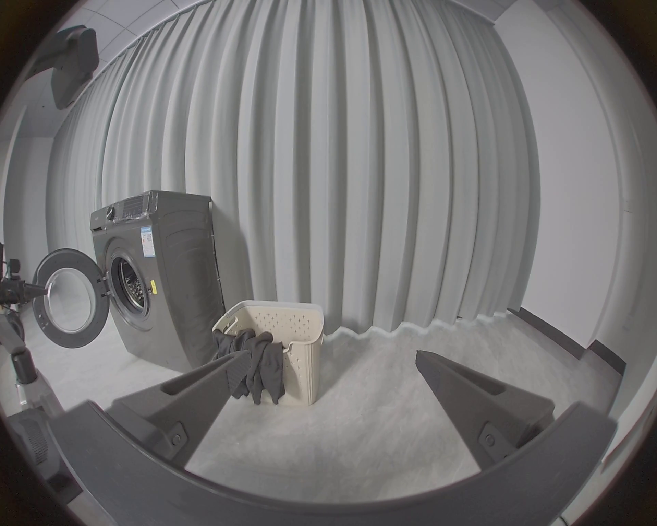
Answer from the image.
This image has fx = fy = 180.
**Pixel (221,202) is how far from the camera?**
Somewhere near 85 cm.

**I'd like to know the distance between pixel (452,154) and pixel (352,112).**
About 60 cm.

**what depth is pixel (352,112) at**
74 cm or so.

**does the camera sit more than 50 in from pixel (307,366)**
No.

